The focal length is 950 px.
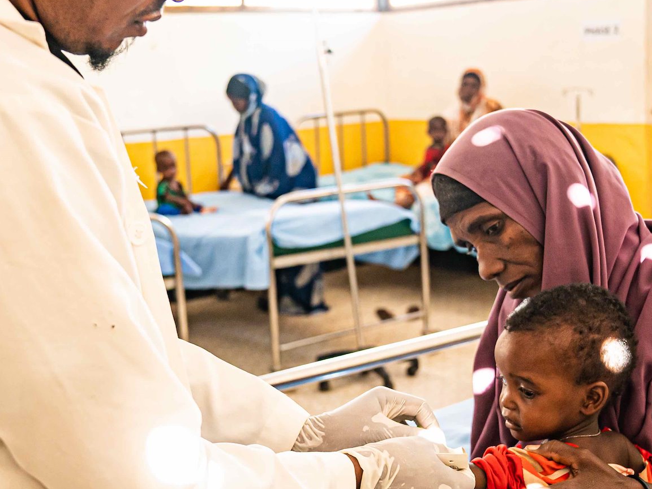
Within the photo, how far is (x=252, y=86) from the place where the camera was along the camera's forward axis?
6.94m

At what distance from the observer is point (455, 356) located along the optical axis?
5.83 meters

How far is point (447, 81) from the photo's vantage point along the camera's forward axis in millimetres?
8695

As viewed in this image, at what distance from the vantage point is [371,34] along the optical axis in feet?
30.2

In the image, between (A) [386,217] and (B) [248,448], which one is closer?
(B) [248,448]

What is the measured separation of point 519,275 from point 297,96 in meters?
7.16

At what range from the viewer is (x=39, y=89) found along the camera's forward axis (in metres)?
0.93

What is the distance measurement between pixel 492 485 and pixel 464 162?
60cm

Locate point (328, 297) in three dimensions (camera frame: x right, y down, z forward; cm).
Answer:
(2, 42, 739)

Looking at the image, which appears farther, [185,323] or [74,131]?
[185,323]

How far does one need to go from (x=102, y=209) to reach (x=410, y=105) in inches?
329

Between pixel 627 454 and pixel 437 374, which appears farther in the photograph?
pixel 437 374

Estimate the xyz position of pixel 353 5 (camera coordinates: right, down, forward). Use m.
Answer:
(0.26, -2.26, 9.16)

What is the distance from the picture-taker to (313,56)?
8727mm

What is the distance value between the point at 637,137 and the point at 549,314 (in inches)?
239

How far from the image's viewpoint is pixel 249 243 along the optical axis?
551cm

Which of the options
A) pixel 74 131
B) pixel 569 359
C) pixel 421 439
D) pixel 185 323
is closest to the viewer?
pixel 74 131

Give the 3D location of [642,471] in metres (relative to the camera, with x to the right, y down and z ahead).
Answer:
(0.53, 0.38, 1.56)

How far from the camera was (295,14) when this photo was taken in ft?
28.5

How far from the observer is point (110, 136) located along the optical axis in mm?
1034

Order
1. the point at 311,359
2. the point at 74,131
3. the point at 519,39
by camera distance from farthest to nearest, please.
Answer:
the point at 519,39 → the point at 311,359 → the point at 74,131

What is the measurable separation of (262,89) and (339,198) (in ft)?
6.07

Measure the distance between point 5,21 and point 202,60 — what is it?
7.26 metres
